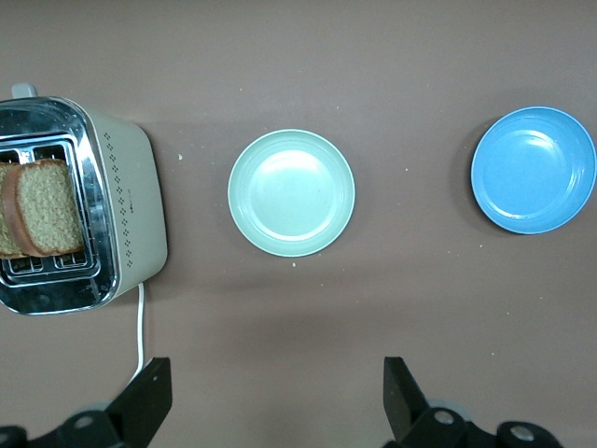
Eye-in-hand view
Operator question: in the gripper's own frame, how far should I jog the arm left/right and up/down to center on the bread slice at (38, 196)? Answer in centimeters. left by 27.3 cm, up by 7.6 cm
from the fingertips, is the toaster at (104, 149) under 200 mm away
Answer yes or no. no
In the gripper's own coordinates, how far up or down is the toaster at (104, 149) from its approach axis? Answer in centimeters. up by 13.1 cm
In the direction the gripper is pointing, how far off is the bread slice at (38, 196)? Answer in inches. approximately 9.0 in
